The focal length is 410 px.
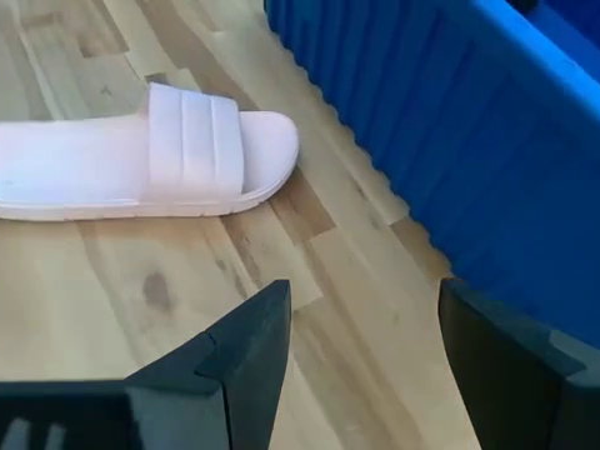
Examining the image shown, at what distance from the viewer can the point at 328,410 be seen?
0.281 m

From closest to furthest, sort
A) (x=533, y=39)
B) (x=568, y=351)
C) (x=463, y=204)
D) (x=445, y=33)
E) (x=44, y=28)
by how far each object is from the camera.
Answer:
(x=568, y=351) → (x=533, y=39) → (x=445, y=33) → (x=463, y=204) → (x=44, y=28)

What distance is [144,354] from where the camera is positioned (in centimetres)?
28.6

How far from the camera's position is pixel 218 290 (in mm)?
317

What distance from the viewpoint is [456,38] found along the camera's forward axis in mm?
244

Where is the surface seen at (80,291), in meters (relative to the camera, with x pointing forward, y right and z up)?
(0.302, -0.157, -0.048)

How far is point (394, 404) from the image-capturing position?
0.947 feet

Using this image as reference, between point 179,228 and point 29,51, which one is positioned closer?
point 179,228

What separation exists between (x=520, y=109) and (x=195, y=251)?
0.251 meters

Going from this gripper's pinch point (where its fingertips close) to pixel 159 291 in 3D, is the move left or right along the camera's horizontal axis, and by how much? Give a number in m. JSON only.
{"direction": "left", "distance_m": 0.122}

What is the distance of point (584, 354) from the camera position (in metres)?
0.062

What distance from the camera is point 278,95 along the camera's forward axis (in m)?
0.439

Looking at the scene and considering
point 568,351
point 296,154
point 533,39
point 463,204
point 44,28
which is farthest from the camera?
point 44,28

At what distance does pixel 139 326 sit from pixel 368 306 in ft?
0.563

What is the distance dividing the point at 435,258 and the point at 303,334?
0.463 ft

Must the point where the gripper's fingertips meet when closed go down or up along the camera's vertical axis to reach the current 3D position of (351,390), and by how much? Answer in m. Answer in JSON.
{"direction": "down", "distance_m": 0.101}

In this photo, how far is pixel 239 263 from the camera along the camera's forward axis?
1.086ft

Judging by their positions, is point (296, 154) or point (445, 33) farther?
point (296, 154)

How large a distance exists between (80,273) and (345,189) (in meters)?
0.229

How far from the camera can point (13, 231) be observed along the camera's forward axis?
1.048 ft

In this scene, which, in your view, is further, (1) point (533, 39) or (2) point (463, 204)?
(2) point (463, 204)

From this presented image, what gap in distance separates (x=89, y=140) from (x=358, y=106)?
23.6 centimetres

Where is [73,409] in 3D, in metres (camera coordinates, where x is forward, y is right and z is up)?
(0.037, -0.020, -0.016)

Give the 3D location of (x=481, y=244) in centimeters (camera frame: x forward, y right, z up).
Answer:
(29.9, 13.9, -1.5)

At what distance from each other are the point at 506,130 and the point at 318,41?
9.25 inches

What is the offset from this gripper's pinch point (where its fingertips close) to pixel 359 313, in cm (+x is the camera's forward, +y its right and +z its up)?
(21.5, 2.9, -5.2)

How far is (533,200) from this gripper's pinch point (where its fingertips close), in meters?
0.182
